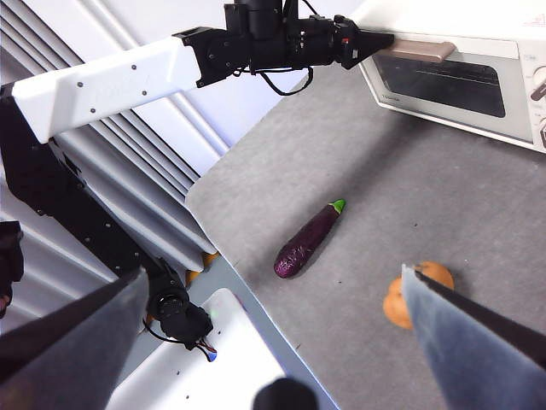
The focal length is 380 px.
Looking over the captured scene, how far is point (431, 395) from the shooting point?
43.1cm

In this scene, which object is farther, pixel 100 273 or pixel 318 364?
pixel 100 273

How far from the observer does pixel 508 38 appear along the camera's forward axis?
409 millimetres

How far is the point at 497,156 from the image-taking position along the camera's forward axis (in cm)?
56.3

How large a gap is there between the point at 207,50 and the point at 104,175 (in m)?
1.166

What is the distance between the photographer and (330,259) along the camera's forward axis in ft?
2.007

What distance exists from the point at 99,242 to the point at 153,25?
3.311ft

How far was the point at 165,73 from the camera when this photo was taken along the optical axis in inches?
16.72

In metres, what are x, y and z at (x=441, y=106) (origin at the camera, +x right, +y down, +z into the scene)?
(0.250, -0.151, 0.599)

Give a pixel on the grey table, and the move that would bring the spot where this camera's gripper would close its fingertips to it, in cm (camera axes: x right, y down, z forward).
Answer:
(359, 162), offset (14.7, -10.1, 57.3)

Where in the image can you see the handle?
(420, 51)

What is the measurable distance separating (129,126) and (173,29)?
370 mm

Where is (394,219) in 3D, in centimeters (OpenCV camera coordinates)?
(17.7, 2.5, 59.3)

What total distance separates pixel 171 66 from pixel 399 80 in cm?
37.9

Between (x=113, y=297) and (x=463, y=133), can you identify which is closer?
(x=113, y=297)

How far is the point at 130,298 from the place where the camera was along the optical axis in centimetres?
11.3

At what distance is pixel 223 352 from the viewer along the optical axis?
24.15 inches

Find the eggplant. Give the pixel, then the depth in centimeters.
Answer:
(307,240), 62.2 centimeters

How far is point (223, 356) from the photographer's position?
1.997ft

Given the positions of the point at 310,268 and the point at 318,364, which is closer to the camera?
the point at 318,364
